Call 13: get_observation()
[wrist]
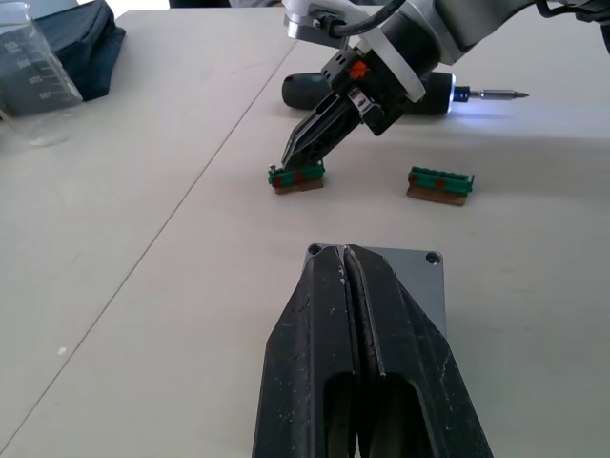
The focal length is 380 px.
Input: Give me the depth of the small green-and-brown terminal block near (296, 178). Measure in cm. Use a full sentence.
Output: Measured from the camera, the small green-and-brown terminal block near (296, 178) is 30.5 centimetres away.
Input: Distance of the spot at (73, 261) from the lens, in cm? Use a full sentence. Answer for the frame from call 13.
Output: As far as I can tell, the spot at (73, 261) is 29.0 centimetres from the camera.
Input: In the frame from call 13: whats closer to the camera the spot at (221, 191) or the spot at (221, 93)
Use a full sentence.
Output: Of the spot at (221, 93) and the spot at (221, 191), the one nearer the lens is the spot at (221, 191).
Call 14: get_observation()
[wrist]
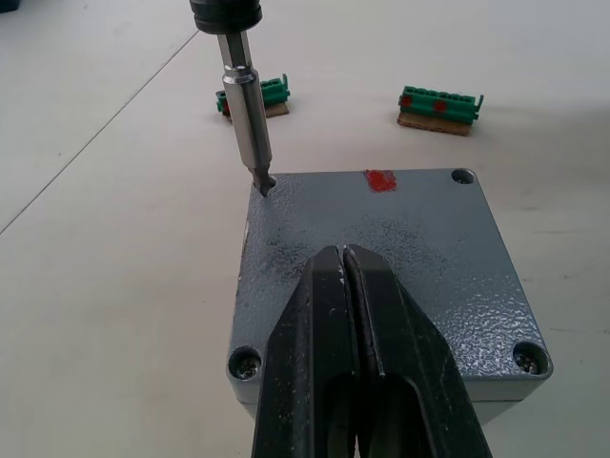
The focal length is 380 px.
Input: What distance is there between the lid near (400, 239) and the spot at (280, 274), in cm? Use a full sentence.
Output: The Euclidean distance from the lid near (400, 239) to the spot at (280, 274) measures 3.7 centimetres.
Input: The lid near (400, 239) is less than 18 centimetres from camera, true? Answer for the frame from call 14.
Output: yes
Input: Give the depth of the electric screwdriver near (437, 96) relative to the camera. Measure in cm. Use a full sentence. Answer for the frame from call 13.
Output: As far as I can tell, the electric screwdriver near (437, 96) is 33.4 centimetres from the camera.
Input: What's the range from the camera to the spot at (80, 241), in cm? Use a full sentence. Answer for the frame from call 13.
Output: The camera sees the spot at (80, 241) at a depth of 30.3 centimetres.
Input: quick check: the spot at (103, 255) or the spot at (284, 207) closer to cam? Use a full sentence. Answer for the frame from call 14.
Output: Of the two, the spot at (103, 255) and the spot at (284, 207), the one nearest the camera is the spot at (284, 207).
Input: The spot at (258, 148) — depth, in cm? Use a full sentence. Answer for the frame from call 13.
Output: The scene depth at the spot at (258, 148) is 35.4 centimetres.
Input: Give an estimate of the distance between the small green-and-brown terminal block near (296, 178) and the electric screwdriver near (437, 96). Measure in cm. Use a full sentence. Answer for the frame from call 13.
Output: A straight line from the small green-and-brown terminal block near (296, 178) to the electric screwdriver near (437, 96) would be 15.0 centimetres long.
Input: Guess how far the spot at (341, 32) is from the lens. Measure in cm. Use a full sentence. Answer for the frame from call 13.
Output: The camera's distance to the spot at (341, 32) comes out to 25.8 centimetres.
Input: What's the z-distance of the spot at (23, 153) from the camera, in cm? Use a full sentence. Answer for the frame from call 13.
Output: The spot at (23, 153) is at a depth of 40.5 centimetres.
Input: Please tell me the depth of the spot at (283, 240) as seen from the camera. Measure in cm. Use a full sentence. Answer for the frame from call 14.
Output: The range from the camera to the spot at (283, 240) is 11.1 centimetres.
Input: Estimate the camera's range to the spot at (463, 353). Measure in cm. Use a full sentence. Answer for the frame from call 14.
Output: The camera is separated from the spot at (463, 353) by 8.6 centimetres.
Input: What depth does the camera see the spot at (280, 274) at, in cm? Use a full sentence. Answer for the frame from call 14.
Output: The camera sees the spot at (280, 274) at a depth of 10.3 centimetres.
